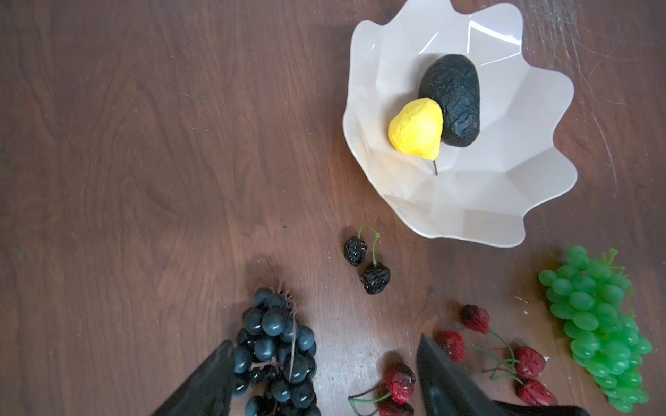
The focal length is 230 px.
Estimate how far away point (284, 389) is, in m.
0.183
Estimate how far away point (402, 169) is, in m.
0.262
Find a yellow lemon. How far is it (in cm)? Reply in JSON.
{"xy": [415, 127], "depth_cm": 23.1}
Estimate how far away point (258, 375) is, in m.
0.199
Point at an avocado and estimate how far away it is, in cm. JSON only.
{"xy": [449, 81], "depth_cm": 23.8}
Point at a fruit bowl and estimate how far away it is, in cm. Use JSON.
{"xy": [500, 175], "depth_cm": 26.8}
